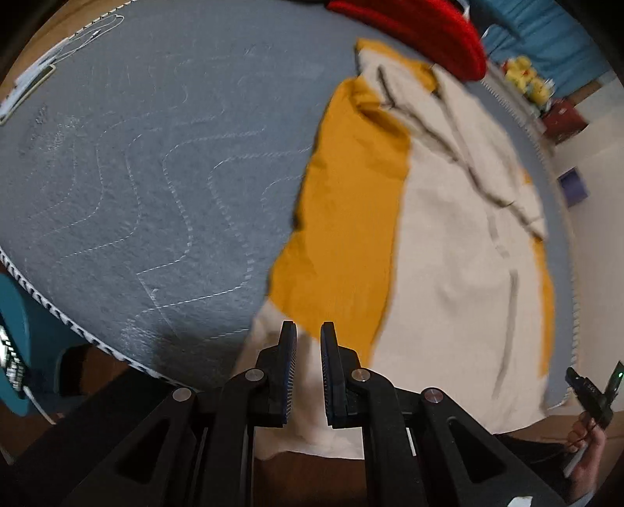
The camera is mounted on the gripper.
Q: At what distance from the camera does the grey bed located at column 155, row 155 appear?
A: It's 177 mm away.
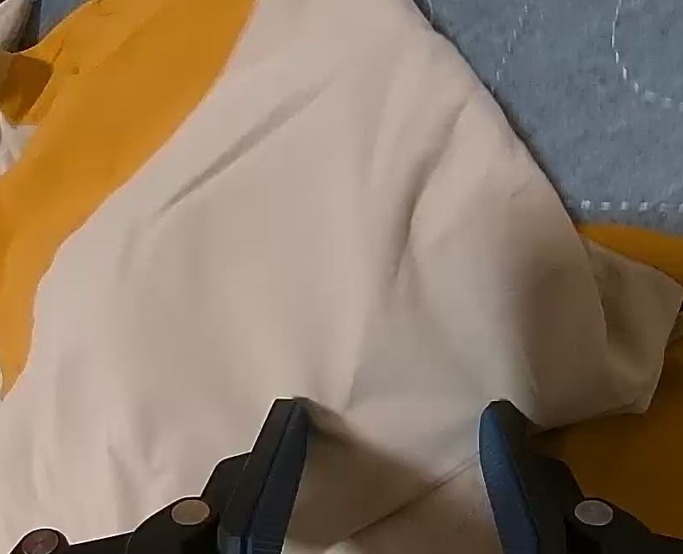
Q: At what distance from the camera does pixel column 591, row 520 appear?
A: It's 68 mm away.
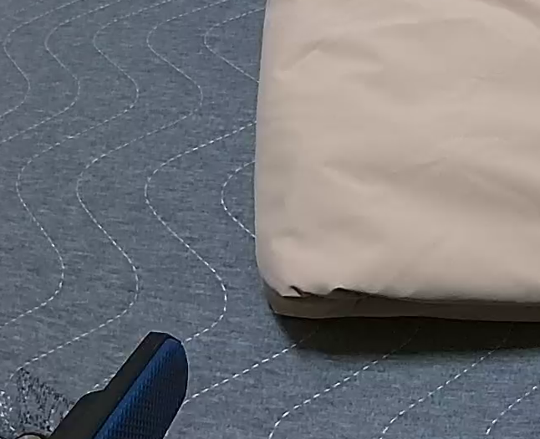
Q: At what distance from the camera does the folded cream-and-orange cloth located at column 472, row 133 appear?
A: It's 230 mm away.
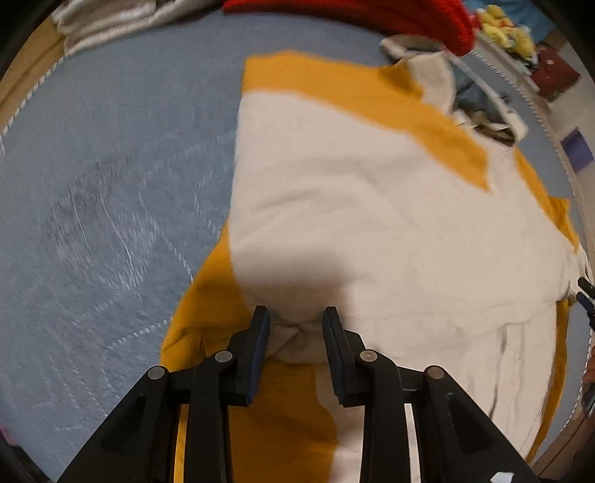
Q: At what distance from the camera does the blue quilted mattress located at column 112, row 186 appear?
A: It's 153 mm away.
